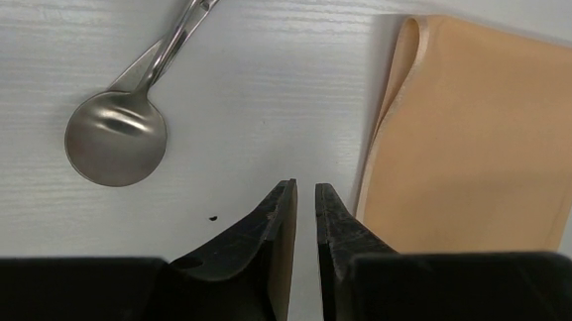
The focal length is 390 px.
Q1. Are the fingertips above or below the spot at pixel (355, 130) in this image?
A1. Below.

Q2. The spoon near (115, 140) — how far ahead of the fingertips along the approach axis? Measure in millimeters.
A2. 51 mm.

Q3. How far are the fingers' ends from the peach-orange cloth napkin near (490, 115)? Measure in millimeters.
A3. 234 mm.

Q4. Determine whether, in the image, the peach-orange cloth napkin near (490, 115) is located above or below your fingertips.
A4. Above.

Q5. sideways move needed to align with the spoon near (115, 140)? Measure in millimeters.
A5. 103 mm to the left.

